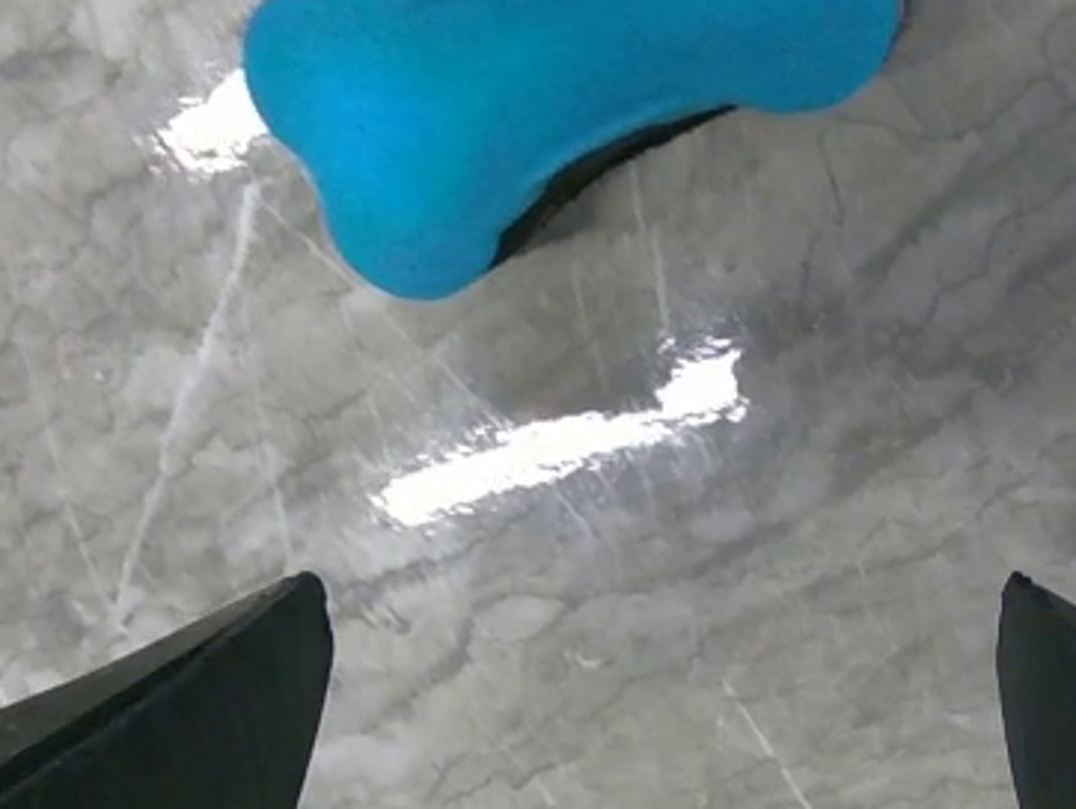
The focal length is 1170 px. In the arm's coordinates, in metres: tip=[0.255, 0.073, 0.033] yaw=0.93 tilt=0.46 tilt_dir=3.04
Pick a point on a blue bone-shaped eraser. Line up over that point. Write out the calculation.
Blue bone-shaped eraser: pixel (572, 10)
Going straight down, the gripper lands at: (706, 511)
Offset right in the image: about -0.010 m
Offset up in the image: about 0.071 m
Image right, in the arm's axes = (cos(yaw), sin(yaw)) = (cos(0.93), sin(0.93)) = (0.598, 0.802)
Image up, in the arm's axes = (-sin(yaw), cos(yaw)) = (-0.802, 0.598)
Move = offset right * image right + offset up * image up = -0.010 * (0.598, 0.802) + 0.071 * (-0.802, 0.598) = (-0.063, 0.034) m
Target = tip + move = (0.255, 0.073) + (-0.063, 0.034) = (0.192, 0.107) m
Distance to move = sqrt((-0.063)^2 + 0.034^2) = 0.072 m
Lined up before the move (within 0.02 m)? 0.072 >= 0.02, so no
